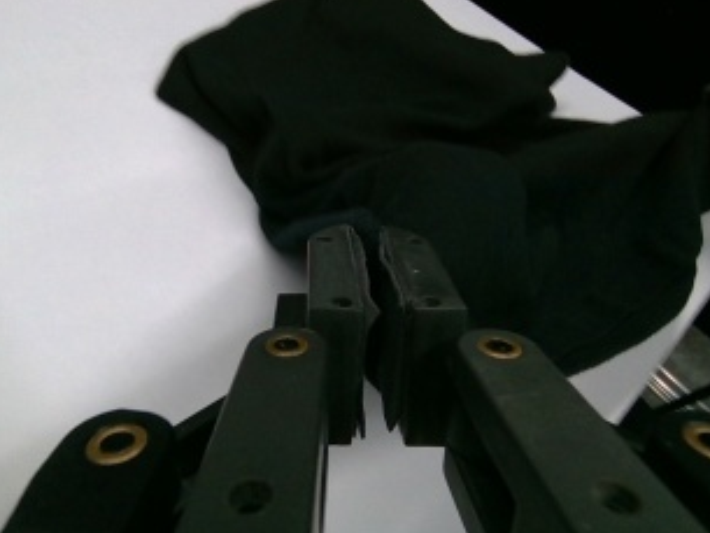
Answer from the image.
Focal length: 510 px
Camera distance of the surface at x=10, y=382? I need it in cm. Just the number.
17.5
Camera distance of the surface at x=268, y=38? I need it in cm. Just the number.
35.5
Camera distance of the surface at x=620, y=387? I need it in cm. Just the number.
25.9
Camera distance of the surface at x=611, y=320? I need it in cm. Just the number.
25.1
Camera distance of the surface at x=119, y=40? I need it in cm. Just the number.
32.4
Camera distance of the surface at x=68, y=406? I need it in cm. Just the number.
17.6
